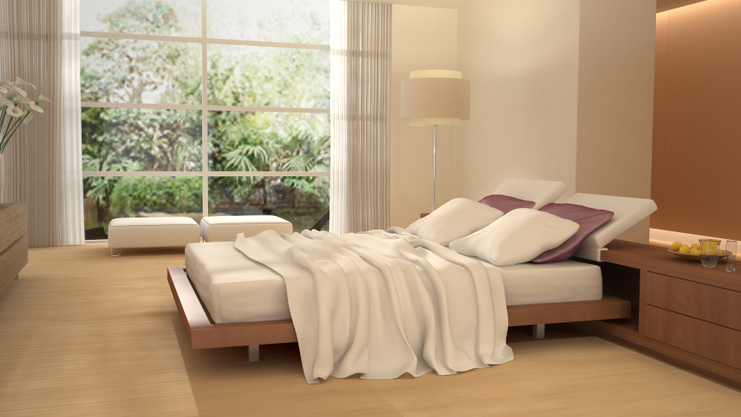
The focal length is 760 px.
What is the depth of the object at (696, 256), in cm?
423.4
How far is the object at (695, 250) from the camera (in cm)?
424.6
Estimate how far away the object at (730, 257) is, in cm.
383.4
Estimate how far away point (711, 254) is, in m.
3.927
